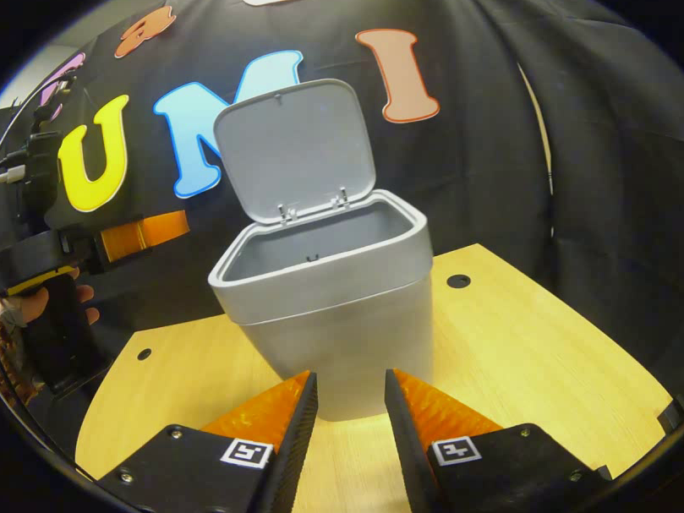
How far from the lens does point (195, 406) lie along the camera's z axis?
38.4cm

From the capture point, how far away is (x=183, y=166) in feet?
1.53

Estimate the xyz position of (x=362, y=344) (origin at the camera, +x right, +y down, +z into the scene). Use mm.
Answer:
(19, 94, 242)

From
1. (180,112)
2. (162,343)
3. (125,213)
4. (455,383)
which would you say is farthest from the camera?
(162,343)

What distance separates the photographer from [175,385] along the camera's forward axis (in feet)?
1.45

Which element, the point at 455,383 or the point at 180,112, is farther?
the point at 180,112

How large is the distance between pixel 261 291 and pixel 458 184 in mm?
583

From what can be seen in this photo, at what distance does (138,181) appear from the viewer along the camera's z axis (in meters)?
0.47

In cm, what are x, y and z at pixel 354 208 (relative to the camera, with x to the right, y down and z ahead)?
(1.7, -7.4, 35.6)

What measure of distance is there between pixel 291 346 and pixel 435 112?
605mm

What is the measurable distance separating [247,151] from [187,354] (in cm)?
54.7

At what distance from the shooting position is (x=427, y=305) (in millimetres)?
235

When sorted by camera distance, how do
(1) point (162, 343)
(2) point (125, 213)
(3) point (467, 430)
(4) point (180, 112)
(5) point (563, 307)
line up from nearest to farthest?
1. (3) point (467, 430)
2. (5) point (563, 307)
3. (4) point (180, 112)
4. (2) point (125, 213)
5. (1) point (162, 343)

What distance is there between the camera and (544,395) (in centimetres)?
23.1

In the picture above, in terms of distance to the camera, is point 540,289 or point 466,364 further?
point 540,289

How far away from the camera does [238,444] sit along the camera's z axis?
61mm

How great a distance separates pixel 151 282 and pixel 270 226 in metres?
0.49

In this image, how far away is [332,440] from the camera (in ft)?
0.94

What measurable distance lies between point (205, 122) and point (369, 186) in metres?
0.39

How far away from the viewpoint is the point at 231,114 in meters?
0.28

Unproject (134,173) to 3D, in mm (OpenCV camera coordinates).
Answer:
(-481, -218, 455)

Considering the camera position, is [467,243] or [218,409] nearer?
[218,409]

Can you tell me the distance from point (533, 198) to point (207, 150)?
30.65 inches
